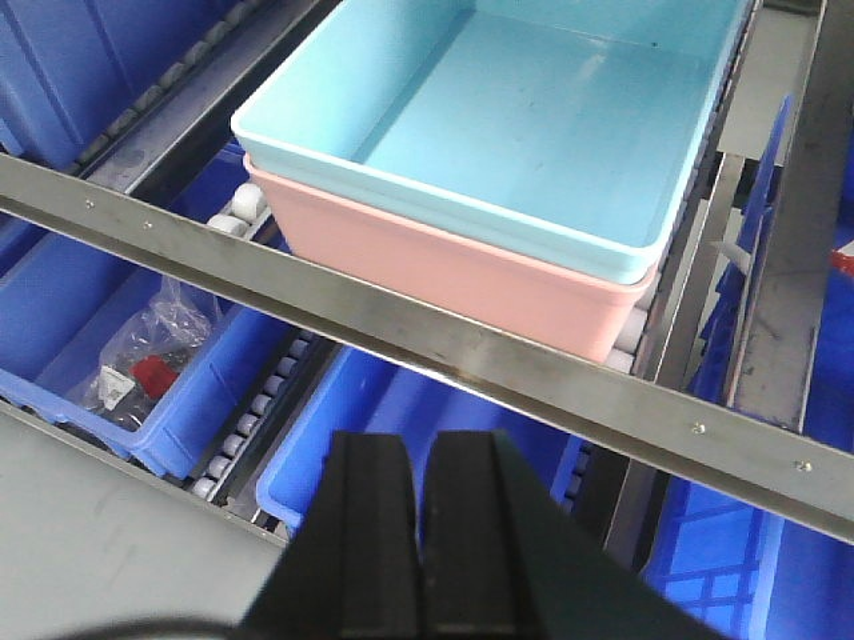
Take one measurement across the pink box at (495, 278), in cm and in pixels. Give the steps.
Actual size ≈ 21.5 cm
Opposite edges: (277, 219), (627, 314)
Size in the image = √((627 - 277)² + (314 - 219)²) = 363 px
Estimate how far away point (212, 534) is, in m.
1.000
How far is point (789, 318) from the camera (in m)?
0.373
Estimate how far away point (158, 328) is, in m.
0.958
